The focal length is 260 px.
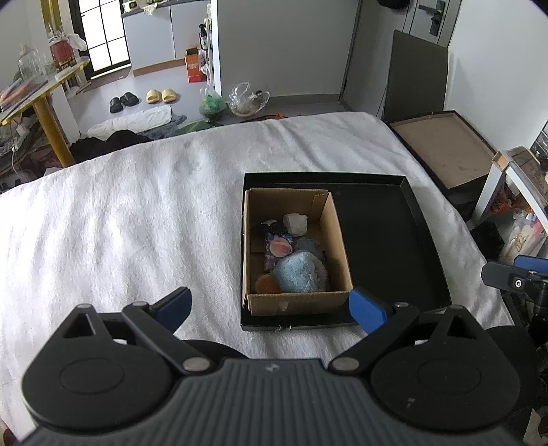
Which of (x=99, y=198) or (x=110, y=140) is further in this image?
(x=110, y=140)

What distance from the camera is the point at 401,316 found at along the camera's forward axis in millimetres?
83

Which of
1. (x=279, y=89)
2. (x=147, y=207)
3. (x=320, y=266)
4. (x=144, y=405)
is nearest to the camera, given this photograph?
(x=144, y=405)

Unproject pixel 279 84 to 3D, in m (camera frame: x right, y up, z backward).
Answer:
(0.057, 0.941, -1.466)

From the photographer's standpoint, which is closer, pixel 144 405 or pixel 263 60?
pixel 144 405

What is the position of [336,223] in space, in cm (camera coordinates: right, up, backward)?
(10.5, 0.9, -40.0)

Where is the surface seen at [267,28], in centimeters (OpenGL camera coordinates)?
(-2.0, 114.5, -112.5)

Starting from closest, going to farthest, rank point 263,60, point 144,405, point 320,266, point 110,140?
point 144,405
point 320,266
point 110,140
point 263,60

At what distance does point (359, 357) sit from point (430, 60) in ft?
3.631

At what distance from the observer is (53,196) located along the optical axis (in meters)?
0.527

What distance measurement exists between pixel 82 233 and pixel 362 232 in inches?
24.45

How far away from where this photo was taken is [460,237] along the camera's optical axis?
19.04 inches

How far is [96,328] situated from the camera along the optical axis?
0.068 m

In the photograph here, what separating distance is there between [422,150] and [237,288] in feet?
2.313

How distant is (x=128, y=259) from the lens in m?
0.441

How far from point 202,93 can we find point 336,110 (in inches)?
37.89

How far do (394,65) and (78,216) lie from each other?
1.059 metres

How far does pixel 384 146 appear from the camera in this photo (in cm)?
66.7

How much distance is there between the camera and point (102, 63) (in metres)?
1.975

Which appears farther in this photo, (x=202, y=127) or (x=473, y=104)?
(x=202, y=127)

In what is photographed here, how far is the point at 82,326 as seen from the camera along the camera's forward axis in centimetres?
7.3

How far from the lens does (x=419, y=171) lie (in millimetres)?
607

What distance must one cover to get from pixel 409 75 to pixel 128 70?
2.714m
